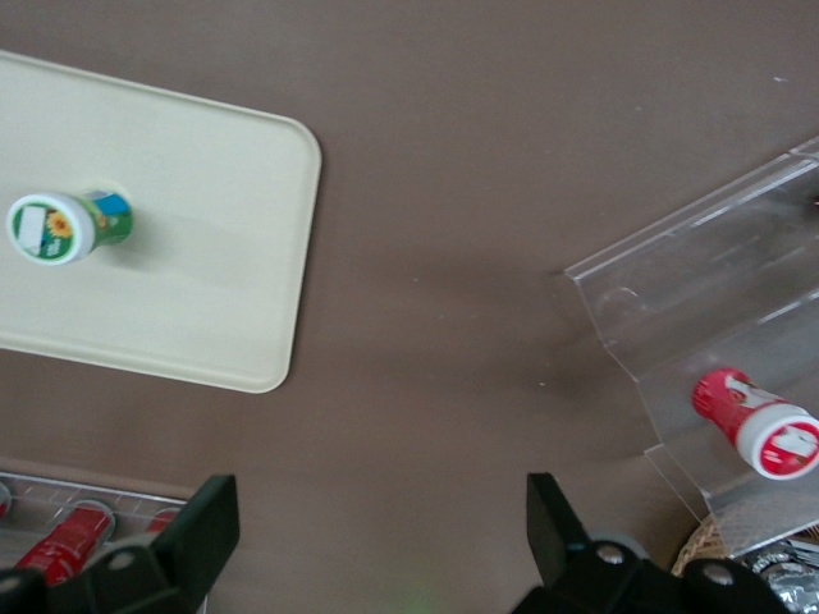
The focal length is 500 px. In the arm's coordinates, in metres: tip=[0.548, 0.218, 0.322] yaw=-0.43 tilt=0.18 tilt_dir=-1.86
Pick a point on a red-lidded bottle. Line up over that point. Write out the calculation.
Red-lidded bottle: at (756, 426)
Spot straight below the gripper: (396, 258)
Error right in the image ≈ 0.256 m
Error up in the image ≈ -0.096 m
Image right, in the arm's axes = (cos(yaw), sin(yaw)) = (cos(-0.43), sin(-0.43)) = (0.909, -0.417)
Image up, in the arm's axes = (-sin(yaw), cos(yaw)) = (0.417, 0.909)
Move = error right · image right + error up · image up = 0.256 · (0.909, -0.417) + (-0.096) · (0.417, 0.909) = (0.193, -0.194) m
Target = tip + move = (0.548, 0.218) + (0.193, -0.194) = (0.741, 0.024) m
Distance to move = √(0.193² + (-0.194)²) = 0.274 m
Lined up before the move (within 0.02 m)? 0.274 ≥ 0.02, so no
